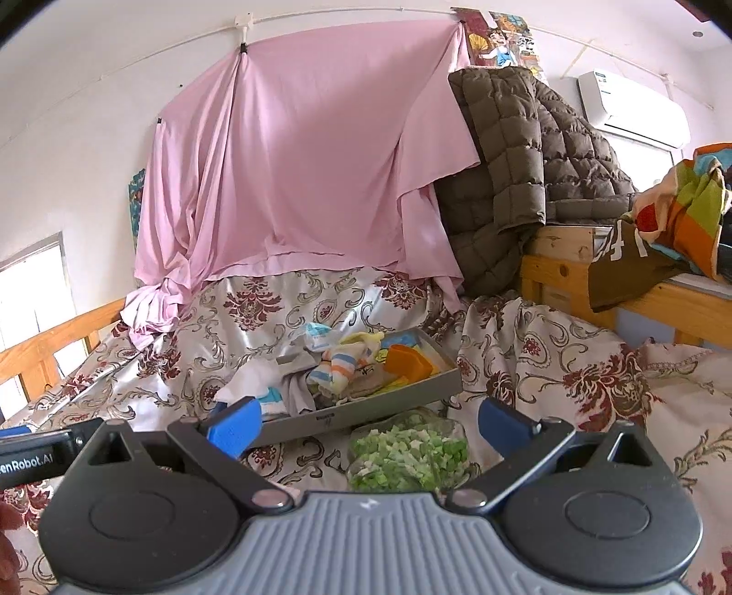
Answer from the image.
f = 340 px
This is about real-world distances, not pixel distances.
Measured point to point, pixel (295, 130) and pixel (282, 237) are 42 cm apart.
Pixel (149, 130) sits 106 cm from the camera.
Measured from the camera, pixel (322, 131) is 109 cm away.
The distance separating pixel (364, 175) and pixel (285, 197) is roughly 28 cm.
